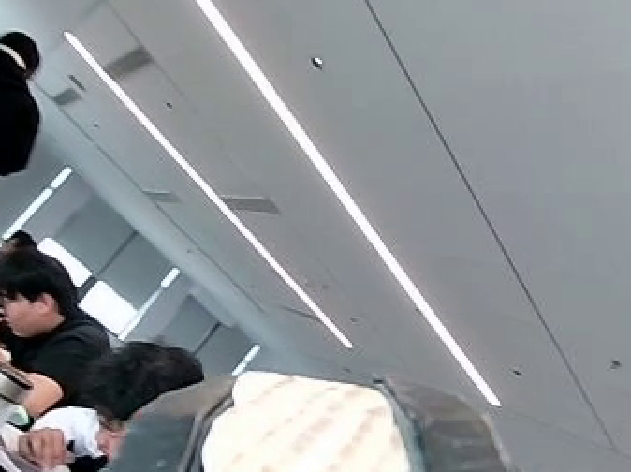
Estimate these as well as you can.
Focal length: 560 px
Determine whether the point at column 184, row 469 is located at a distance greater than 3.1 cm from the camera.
yep
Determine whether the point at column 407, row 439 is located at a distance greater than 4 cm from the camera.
yep
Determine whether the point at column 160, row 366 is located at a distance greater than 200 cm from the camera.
nope
